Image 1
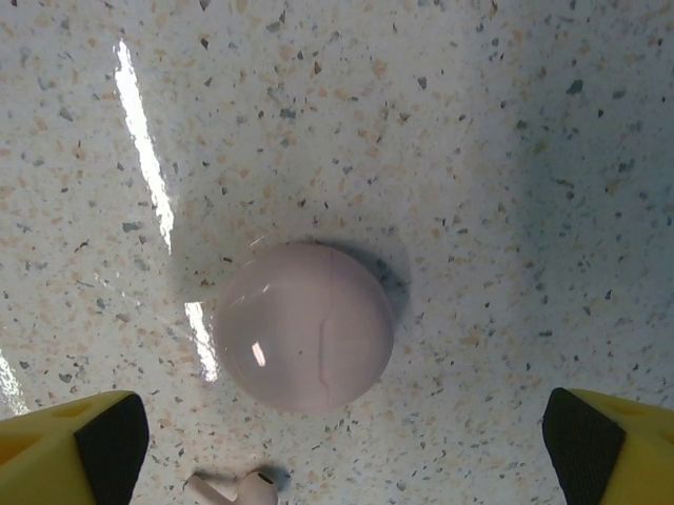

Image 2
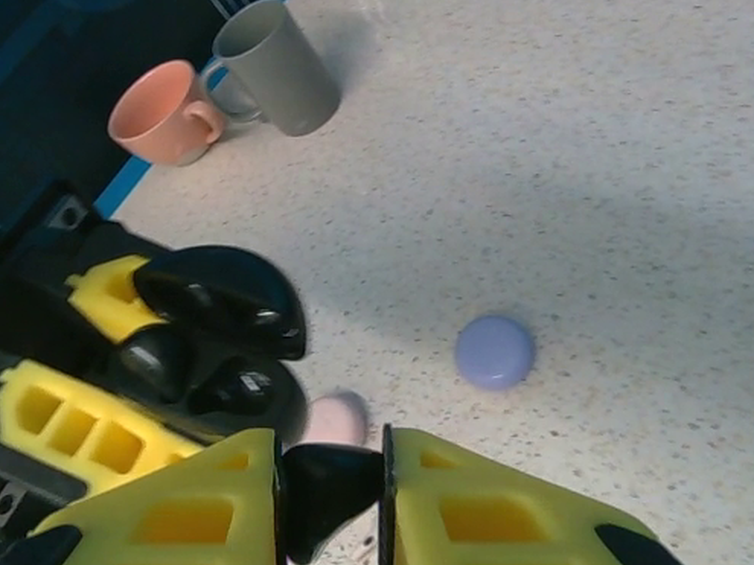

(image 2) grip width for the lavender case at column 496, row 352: 4.9 cm
